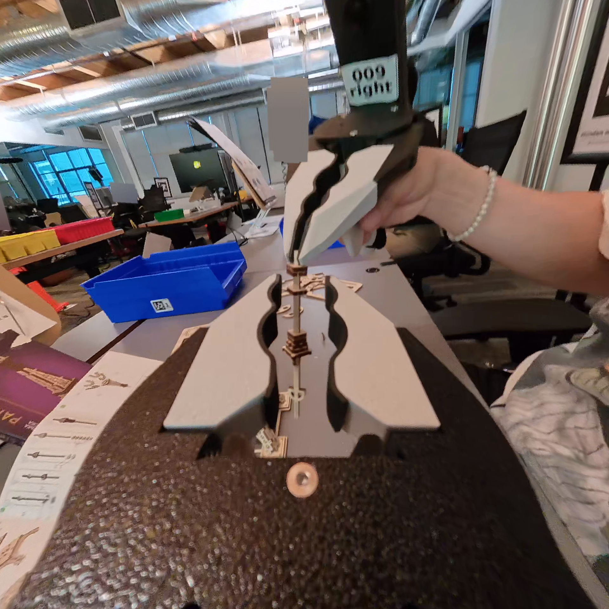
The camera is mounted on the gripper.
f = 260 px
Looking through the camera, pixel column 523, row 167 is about 3.191 m away.
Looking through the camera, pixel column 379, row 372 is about 0.078 m away.
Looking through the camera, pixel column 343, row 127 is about 0.195 m away.
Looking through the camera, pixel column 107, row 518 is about 0.048 m away.
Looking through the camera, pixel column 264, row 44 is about 4.469 m away.
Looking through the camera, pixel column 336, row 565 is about 0.040 m away.
